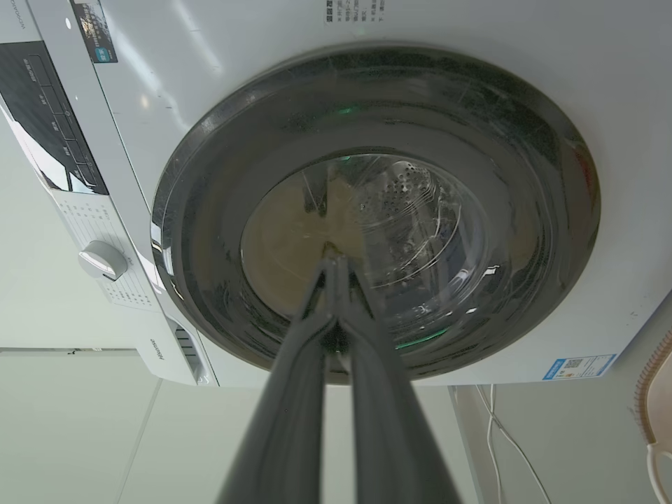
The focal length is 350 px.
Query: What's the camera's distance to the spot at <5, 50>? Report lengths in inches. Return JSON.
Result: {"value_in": 12.7}
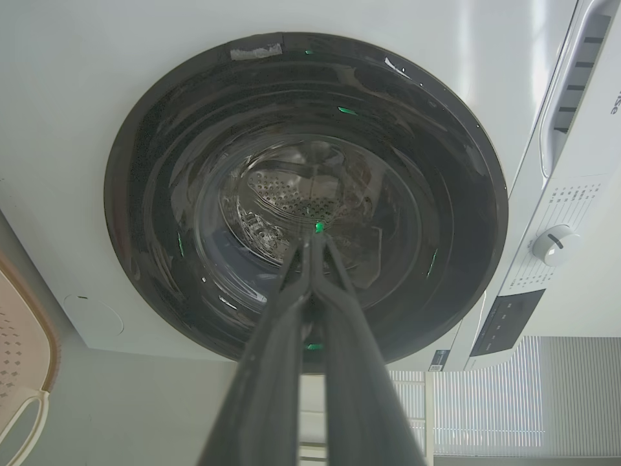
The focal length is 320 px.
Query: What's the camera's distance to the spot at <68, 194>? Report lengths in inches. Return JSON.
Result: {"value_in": 17.7}
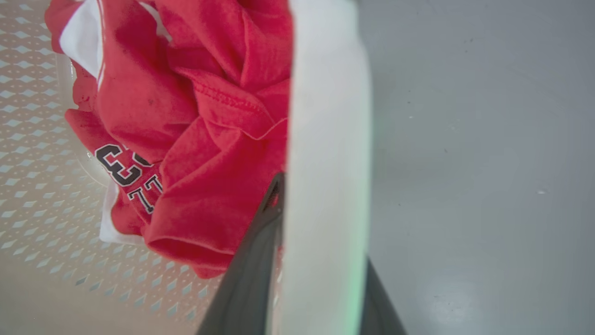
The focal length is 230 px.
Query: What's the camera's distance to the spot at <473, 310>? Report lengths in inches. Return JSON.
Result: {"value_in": 8.7}
